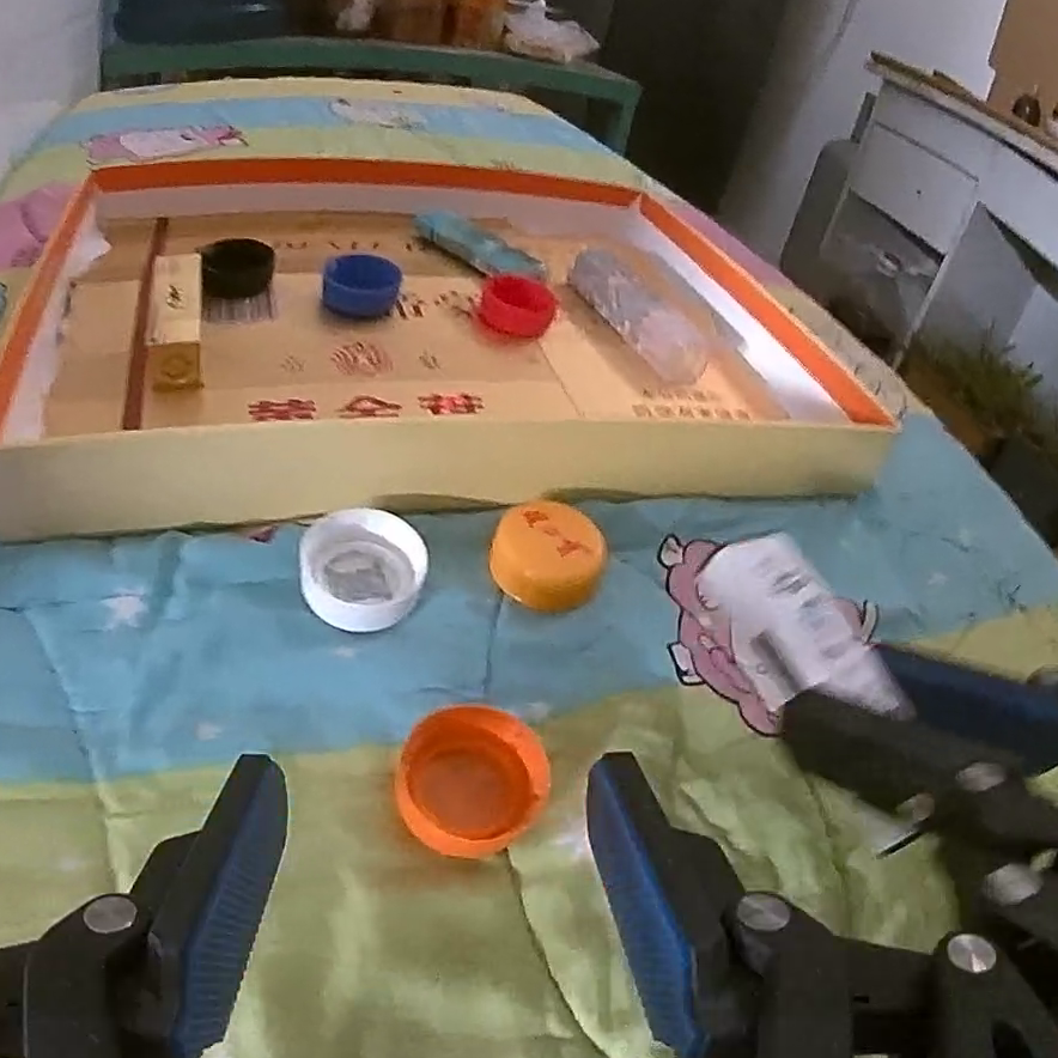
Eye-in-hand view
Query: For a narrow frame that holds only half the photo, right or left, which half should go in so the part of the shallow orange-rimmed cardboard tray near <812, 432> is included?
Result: right
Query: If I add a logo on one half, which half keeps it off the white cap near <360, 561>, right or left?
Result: right
